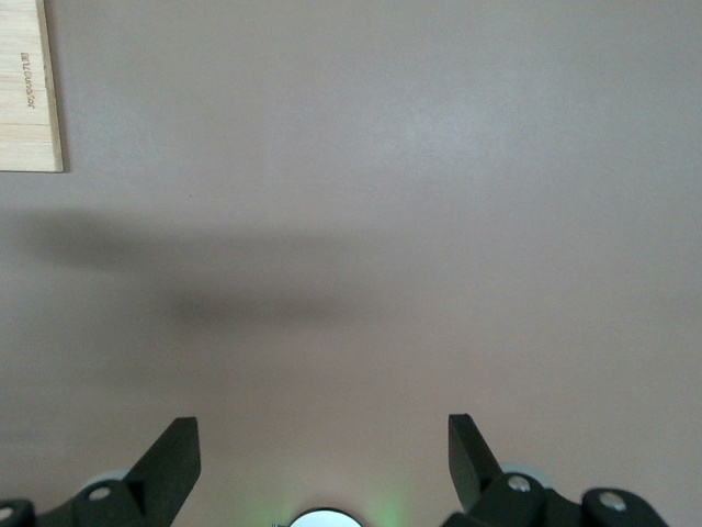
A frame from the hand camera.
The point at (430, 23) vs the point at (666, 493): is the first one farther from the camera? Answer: No.
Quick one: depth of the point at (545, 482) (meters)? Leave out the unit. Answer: 0.687
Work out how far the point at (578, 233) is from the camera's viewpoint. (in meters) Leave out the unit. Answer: 0.605
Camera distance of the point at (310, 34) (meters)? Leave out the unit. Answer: 0.565
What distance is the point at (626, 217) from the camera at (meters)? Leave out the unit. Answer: 0.598
